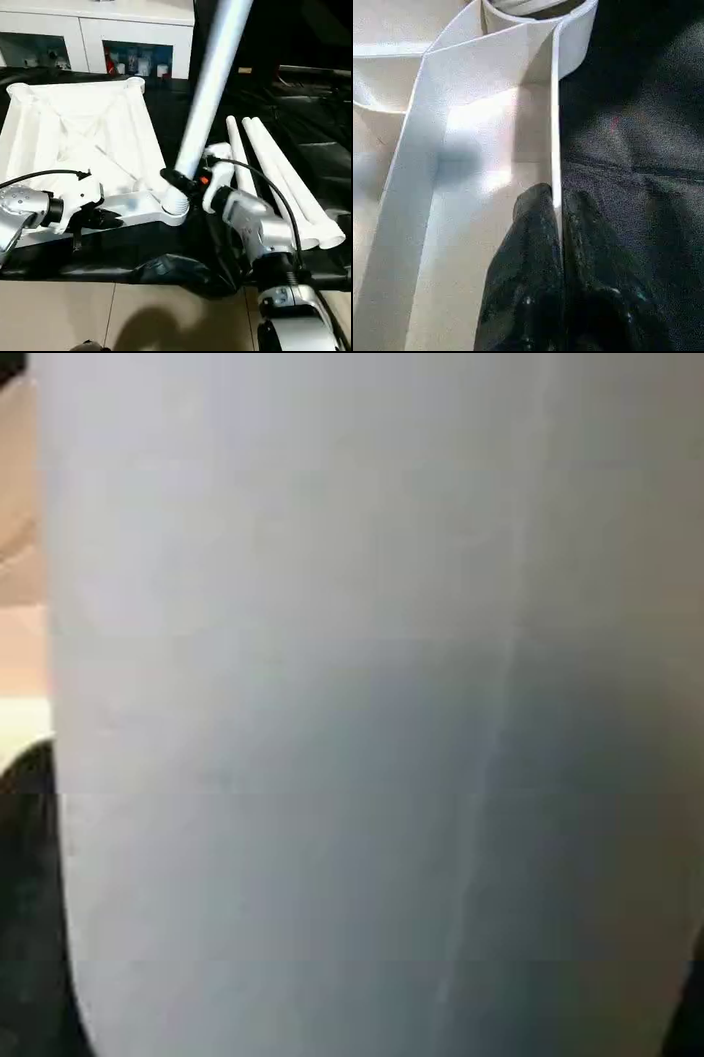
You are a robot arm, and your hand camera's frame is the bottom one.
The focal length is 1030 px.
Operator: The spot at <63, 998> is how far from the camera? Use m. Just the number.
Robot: 0.070
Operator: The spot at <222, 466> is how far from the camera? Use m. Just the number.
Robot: 0.045
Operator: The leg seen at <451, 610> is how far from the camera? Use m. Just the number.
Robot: 0.047
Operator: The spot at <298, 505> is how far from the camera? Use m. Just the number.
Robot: 0.045
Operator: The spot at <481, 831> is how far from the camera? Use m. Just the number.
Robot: 0.053
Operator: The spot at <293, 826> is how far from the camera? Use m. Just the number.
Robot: 0.053
